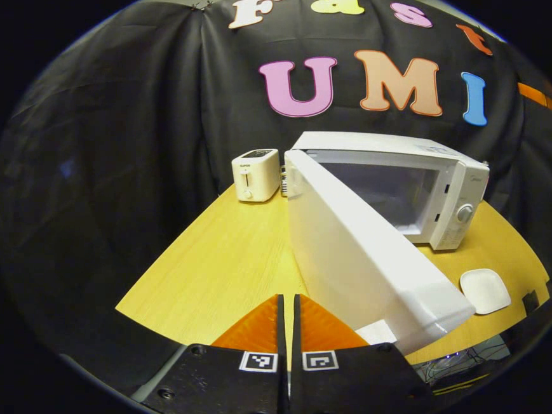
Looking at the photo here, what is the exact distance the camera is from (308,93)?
2.266 ft

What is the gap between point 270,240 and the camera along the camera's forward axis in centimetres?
50.5

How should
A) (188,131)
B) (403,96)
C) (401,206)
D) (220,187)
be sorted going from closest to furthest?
(401,206) < (403,96) < (188,131) < (220,187)

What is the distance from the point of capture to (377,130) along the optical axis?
2.239ft

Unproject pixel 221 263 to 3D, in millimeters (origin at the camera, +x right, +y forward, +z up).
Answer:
(-126, 435, -144)

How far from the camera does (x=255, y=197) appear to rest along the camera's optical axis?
679 millimetres

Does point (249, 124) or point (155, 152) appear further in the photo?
point (249, 124)

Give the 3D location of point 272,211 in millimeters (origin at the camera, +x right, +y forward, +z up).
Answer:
(-10, 639, -15)

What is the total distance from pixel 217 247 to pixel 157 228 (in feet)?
1.083

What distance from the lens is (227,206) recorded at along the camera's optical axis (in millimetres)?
689

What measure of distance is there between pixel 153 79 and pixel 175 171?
0.458 m

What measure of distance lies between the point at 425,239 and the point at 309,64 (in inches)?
31.70

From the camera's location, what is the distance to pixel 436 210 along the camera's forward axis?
0.334m

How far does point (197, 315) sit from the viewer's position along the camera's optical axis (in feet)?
0.989

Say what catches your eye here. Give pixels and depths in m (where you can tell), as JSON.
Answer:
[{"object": "microwave", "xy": [428, 188], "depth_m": 0.348}, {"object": "white plate", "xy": [485, 291]}, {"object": "table", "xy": [213, 264], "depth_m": 0.432}, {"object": "toaster", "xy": [256, 175], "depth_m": 0.638}]

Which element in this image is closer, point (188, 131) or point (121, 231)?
point (121, 231)

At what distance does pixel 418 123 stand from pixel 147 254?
118.1 cm

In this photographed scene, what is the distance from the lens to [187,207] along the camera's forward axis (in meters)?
0.874
